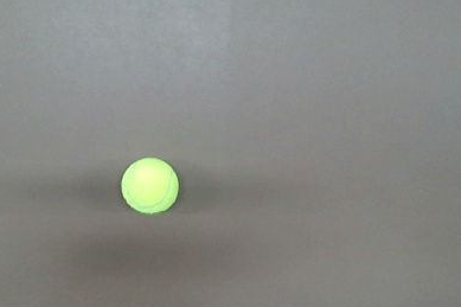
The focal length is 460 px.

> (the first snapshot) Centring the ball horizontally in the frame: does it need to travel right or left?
right
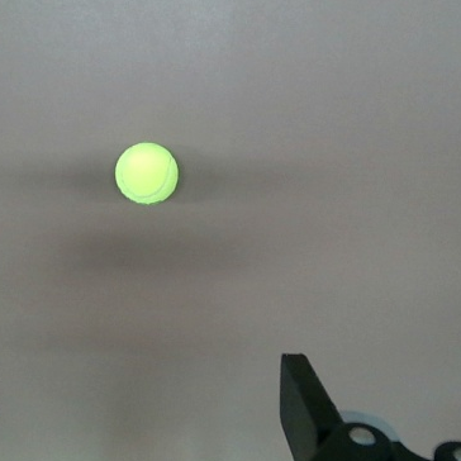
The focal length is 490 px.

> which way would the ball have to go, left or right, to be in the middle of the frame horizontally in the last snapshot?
right
